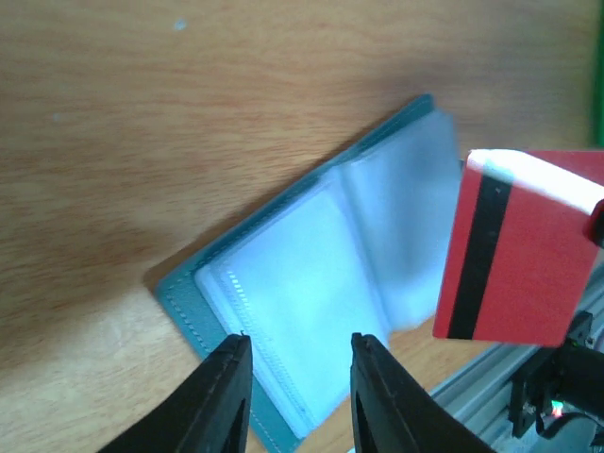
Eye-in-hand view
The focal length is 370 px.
<question>How far does point [485, 180] lie from the point of view of this shot (millimeters)? Digits only.</question>
<answer>124</answer>
<question>How far does point [440, 230] lie from the point of view of this shot (millimeters)? Digits only.</question>
<answer>183</answer>
<question>How far does point [172, 156] lie from the point of view of this shot (millimeters)? Digits only.</question>
<answer>114</answer>
<question>How far does point [118, 162] lie from the point of view of this shot (millimeters)? Digits only.</question>
<answer>105</answer>
<question>How far does point [411, 53] lie from the point of view of this shot (millimeters)? Digits only.</question>
<answer>174</answer>
<question>How far does point [114, 174] lie from the point of view of this shot (millimeters)? Digits only.</question>
<answer>105</answer>
<question>What distance separates point [440, 230] from point [114, 174] (millimeters)? Digits only.</question>
<answer>147</answer>
